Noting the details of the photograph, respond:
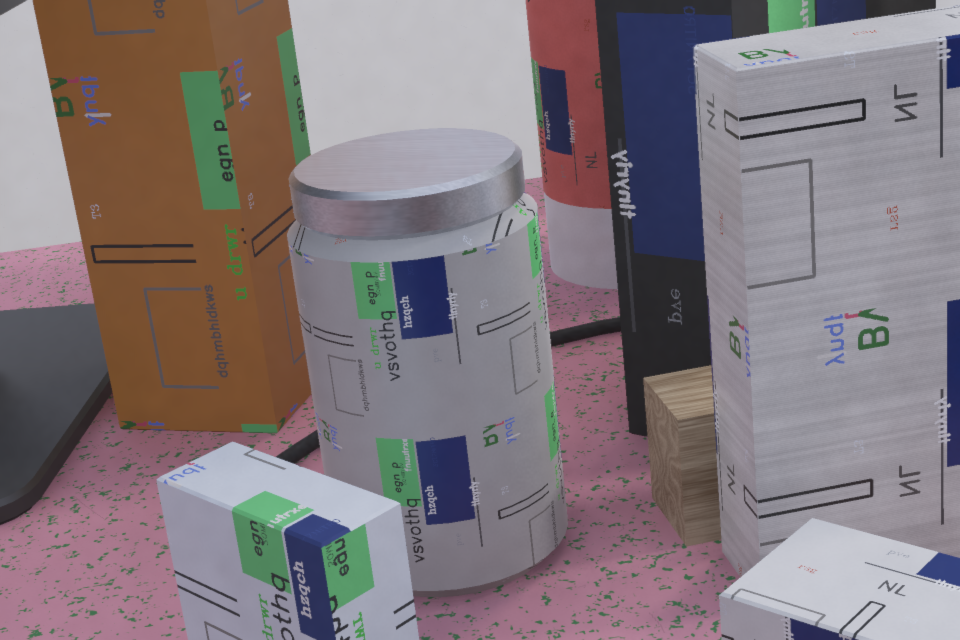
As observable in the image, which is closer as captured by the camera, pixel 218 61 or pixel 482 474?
pixel 482 474

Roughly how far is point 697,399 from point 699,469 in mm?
23

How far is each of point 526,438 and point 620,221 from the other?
112 mm

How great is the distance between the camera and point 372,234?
18.71 inches

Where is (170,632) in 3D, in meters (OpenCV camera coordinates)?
(-0.099, 0.100, 0.519)

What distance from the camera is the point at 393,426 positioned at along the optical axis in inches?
19.47

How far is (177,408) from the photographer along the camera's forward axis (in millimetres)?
662

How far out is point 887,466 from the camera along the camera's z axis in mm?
486

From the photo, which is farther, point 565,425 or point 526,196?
point 565,425

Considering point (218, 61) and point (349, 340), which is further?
point (218, 61)

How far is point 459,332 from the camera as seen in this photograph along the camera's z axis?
48.4 centimetres

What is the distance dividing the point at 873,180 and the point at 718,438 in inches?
4.00

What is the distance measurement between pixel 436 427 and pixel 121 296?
8.16 inches

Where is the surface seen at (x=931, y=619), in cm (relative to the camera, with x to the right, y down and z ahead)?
(11.3, 7.5, 40.7)

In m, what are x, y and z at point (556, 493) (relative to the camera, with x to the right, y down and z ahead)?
(0.025, 0.057, 0.529)

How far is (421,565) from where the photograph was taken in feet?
1.678

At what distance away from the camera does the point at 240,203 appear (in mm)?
619

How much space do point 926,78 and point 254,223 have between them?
28.2cm

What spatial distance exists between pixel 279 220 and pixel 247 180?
0.109 ft

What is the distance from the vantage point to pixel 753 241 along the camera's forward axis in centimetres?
45.2

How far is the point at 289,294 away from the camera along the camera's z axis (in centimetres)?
66.3
